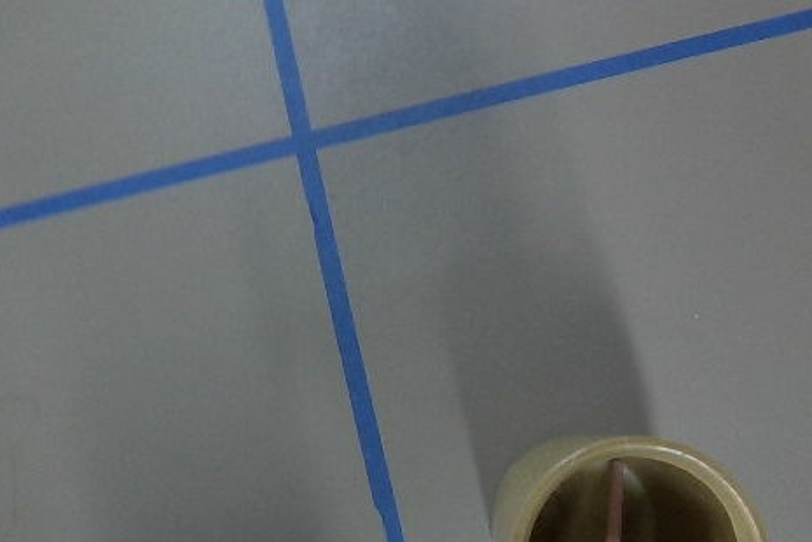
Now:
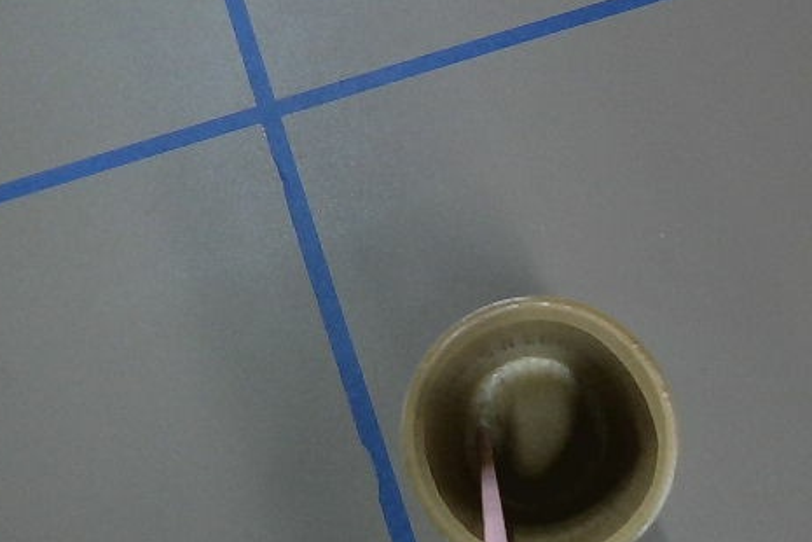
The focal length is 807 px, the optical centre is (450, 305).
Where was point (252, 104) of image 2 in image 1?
[287, 132]
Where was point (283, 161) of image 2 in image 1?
[316, 199]
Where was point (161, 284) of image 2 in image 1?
[186, 322]
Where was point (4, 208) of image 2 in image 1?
[33, 227]
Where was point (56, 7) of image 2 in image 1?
[90, 6]
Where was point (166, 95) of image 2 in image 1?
[200, 115]
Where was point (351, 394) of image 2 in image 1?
[368, 455]
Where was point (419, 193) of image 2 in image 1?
[454, 246]
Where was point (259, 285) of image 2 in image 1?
[283, 332]
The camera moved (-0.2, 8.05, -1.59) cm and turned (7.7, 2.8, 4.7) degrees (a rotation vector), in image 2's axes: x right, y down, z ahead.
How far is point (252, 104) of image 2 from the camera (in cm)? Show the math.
In image 1: (287, 132)
Lens distortion: small
Without the rotation = (287, 132) rotated by (-7.7, -2.8, -4.7) degrees = (240, 257)
Shift in y = 257 - 104 = 153 px
Pixels from centre = 257 - 305 = -48 px
Depth = (focal length * move down - pixels from centre * move ahead) / shift = (807 * 8.05 - (-48) * (-1.59)) / 153 = (6496.35 - 76.32) / 153 = 6420.03 / 153 = 42.0 cm
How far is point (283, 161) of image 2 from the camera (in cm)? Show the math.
In image 1: (316, 199)
Lens distortion: small
Without the rotation = (316, 199) rotated by (-7.7, -2.8, -4.7) degrees = (272, 320)
Shift in y = 320 - 161 = 159 px
Pixels from centre = 320 - 305 = 15 px
Depth = (focal length * move down - pixels from centre * move ahead) / shift = (807 * 8.05 - 15 * (-1.59)) / 159 = (6496.35 - (-23.85)) / 159 = 6520.2 / 159 = 41.0 cm
